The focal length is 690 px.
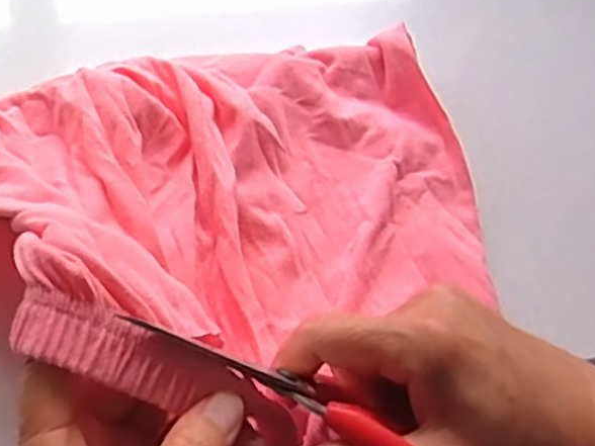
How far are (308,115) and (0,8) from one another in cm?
97.7

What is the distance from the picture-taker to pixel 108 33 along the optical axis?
1206mm

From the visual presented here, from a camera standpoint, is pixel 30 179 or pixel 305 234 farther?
pixel 305 234

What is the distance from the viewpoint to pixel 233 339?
0.329 metres

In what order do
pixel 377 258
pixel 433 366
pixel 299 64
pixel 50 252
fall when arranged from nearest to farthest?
pixel 50 252
pixel 433 366
pixel 377 258
pixel 299 64

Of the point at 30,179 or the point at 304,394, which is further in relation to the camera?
the point at 30,179

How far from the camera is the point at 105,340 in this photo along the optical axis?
0.234 m

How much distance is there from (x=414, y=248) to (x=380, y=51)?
138 millimetres

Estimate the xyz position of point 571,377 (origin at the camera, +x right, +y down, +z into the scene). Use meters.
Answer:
(0.097, 0.055, 0.270)

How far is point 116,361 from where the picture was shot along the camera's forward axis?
23.4 cm

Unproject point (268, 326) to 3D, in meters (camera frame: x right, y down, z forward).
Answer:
(-0.016, 0.050, 0.343)

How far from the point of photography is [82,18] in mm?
1182

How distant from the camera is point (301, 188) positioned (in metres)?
0.388

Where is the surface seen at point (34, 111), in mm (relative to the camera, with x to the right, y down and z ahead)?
(-141, -59, 348)

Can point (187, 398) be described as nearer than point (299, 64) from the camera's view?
Yes

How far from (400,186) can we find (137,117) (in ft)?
0.500

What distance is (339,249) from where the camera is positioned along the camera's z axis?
1.234 feet

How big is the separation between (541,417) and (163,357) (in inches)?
5.20

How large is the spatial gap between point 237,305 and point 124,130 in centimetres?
10.2

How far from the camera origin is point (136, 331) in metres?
0.238

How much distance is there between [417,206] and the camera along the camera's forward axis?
39.6 centimetres

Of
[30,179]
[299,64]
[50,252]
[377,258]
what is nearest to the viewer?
[50,252]

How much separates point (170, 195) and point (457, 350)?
167 millimetres
